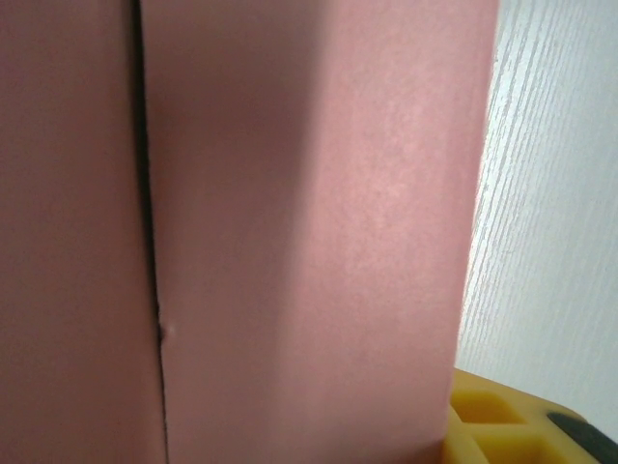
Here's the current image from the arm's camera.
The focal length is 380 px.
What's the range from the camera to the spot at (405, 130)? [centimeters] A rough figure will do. 4
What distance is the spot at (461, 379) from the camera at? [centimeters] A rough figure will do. 8
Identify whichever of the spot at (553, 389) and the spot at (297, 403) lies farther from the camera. spot at (553, 389)
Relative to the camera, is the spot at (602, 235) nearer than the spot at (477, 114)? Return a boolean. False
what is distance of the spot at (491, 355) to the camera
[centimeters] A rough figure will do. 16
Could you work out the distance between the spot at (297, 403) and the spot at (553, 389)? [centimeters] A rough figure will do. 16
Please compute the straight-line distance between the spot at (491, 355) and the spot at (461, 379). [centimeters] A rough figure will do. 10
